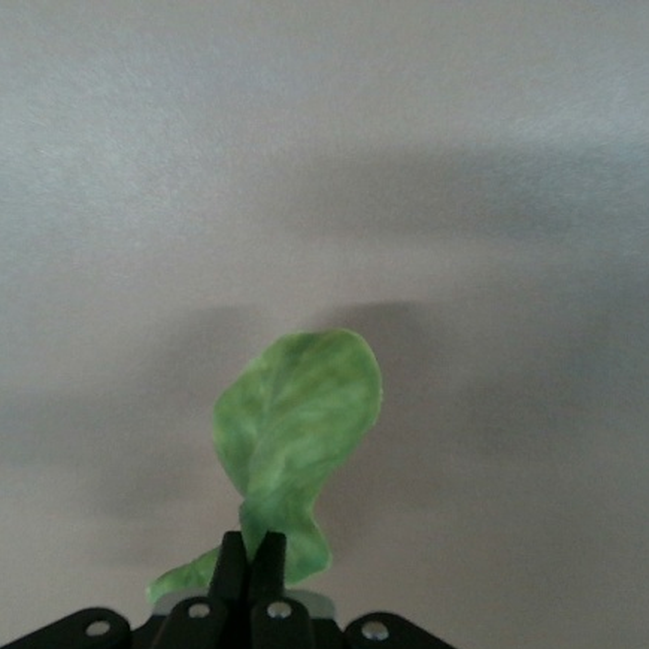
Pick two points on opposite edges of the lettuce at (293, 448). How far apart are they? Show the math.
Real size: about 4.0 cm
Endpoints: (213, 422), (341, 464)
Size in the image = sqrt((341 - 213)^2 + (464 - 422)^2) = 135 px
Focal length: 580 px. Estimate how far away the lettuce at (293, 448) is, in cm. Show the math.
Distance = focal length * real size / size in the image = 580 * 4.0 / 135 = 17.2 cm
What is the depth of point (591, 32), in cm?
21.2
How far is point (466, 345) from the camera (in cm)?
25.0
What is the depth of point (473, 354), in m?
0.25
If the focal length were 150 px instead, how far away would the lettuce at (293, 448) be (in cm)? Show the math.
Distance = focal length * real size / size in the image = 150 * 4.0 / 135 = 4.4 cm
